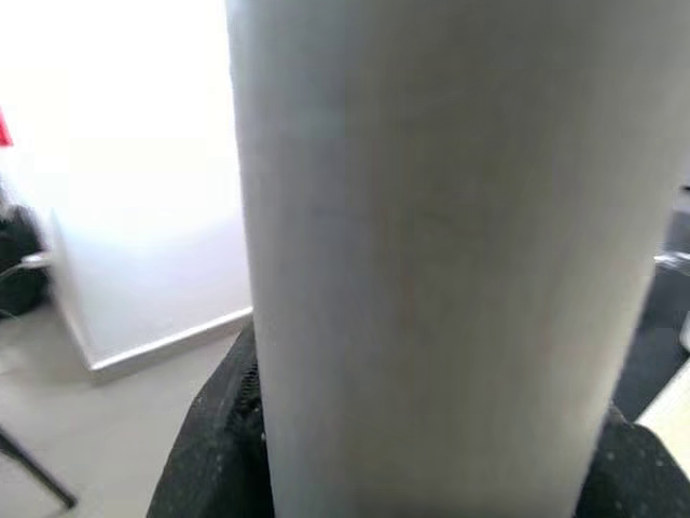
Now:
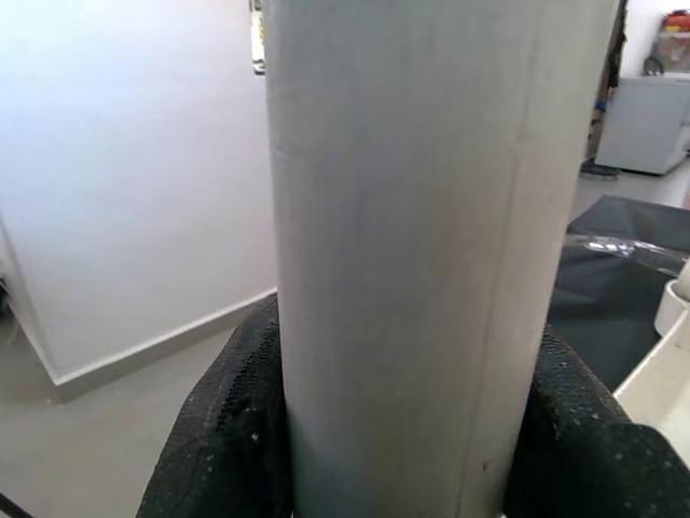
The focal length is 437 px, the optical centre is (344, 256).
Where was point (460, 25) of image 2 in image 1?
out of view
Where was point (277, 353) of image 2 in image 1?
on the gripper
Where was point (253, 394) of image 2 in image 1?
on the gripper
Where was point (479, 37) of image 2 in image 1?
out of view
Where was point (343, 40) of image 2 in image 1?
out of view
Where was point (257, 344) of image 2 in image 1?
on the gripper
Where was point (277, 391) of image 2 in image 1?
on the gripper
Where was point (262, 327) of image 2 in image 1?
on the gripper
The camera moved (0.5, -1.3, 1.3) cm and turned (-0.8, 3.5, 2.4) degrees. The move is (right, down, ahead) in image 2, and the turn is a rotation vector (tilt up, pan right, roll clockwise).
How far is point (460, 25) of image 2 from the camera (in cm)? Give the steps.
Match in image 1: out of view, so can't triangulate
Depth ≈ 4.8 cm
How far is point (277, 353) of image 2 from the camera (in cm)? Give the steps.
Match in image 1: it moves with the camera, so can't triangulate
Depth ≈ 6.8 cm
